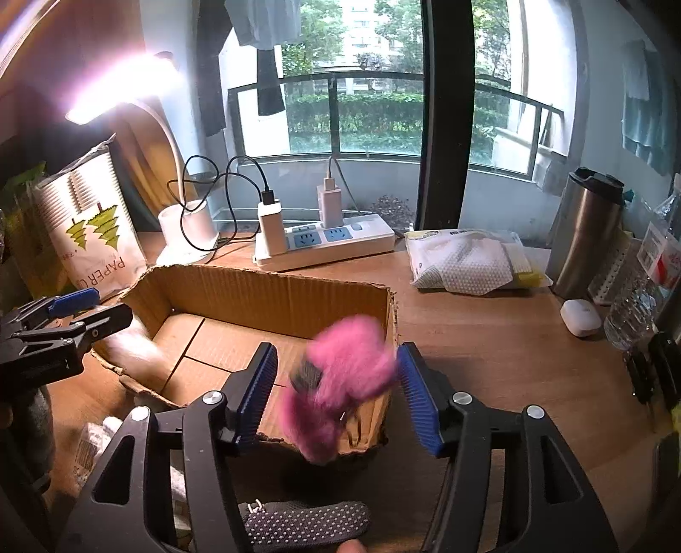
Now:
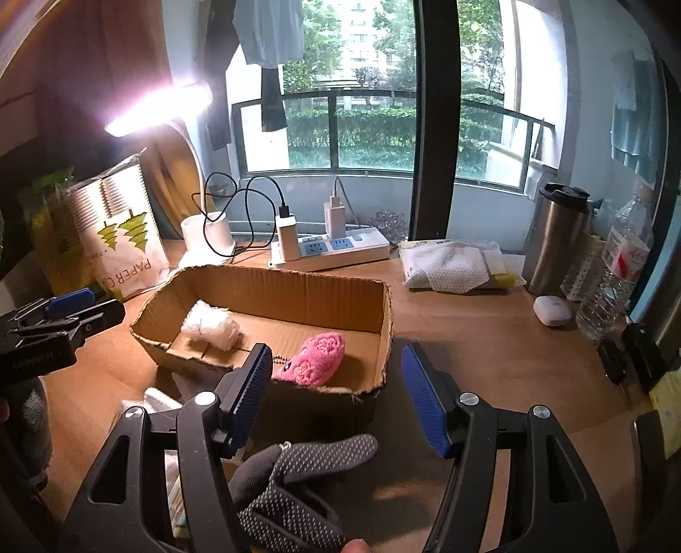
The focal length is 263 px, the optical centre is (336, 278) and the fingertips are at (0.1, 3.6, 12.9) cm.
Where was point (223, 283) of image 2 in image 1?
[194, 286]
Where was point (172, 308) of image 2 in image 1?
[140, 316]
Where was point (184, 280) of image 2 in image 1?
[152, 282]
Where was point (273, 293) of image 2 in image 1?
[251, 298]
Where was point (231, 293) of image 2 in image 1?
[204, 298]
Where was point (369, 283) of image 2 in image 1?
[368, 289]
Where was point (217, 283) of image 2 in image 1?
[188, 285]
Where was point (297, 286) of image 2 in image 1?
[277, 290]
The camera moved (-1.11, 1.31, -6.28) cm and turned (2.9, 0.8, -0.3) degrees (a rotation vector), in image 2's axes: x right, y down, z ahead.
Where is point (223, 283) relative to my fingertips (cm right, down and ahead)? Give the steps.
Same point in image 1: (194, 286)
Lens distortion: too large to triangulate
Depth by eye ~ 30.9 cm
Right of the camera ~ -14.2 cm
Down from the camera ~ 0.7 cm
From the fingertips = (right, down, depth) - fingertips = (-14.2, 0.7, 30.9) - (0.1, 3.6, 12.9) = (-14.3, -2.9, 18.0) cm
Would closing now pinch that exact spot? no
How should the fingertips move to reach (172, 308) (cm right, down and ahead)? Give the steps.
Same point in image 1: (140, 316)
Lens distortion: too large to triangulate
Depth by eye ~ 28.3 cm
Right of the camera ~ -20.6 cm
Down from the camera ~ 3.8 cm
From the fingertips = (right, down, depth) - fingertips = (-20.6, 3.8, 28.3) - (0.1, 3.6, 12.9) = (-20.7, 0.2, 15.4) cm
Would closing now pinch that exact spot? no
